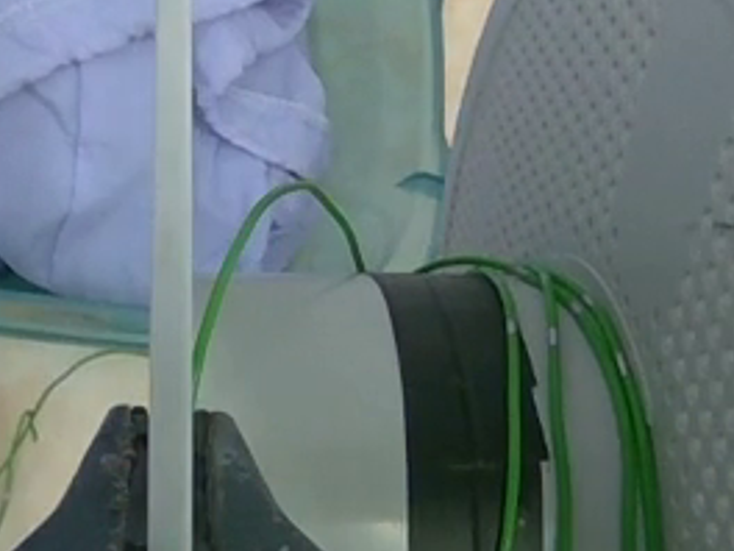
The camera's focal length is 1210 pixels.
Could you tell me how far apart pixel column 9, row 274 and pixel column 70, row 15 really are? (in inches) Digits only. 3.9
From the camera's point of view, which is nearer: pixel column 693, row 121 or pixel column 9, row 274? pixel column 693, row 121
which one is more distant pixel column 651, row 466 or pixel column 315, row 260 pixel column 315, row 260
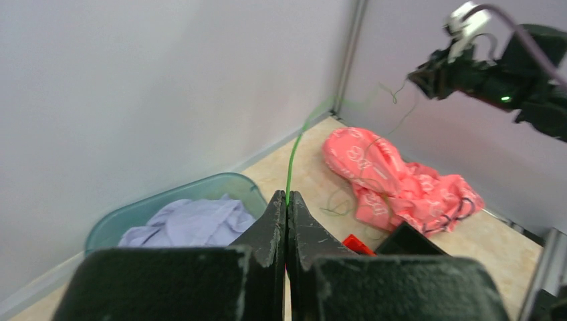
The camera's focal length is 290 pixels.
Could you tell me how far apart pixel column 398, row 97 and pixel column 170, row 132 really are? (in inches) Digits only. 26.8
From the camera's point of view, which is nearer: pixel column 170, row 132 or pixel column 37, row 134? pixel column 37, row 134
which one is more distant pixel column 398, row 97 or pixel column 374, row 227 pixel column 398, row 97
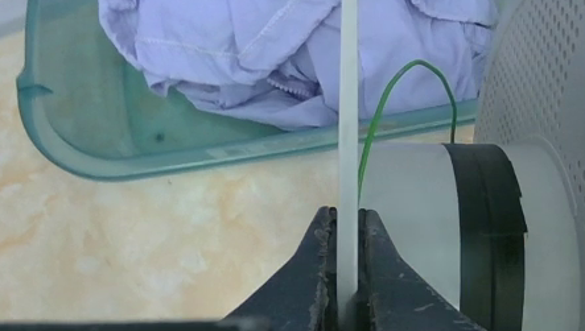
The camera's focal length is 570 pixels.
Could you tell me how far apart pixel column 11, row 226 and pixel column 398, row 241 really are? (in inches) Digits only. 15.8
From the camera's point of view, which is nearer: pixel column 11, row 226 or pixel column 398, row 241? pixel column 398, row 241
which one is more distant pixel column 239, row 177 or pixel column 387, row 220 pixel column 239, row 177
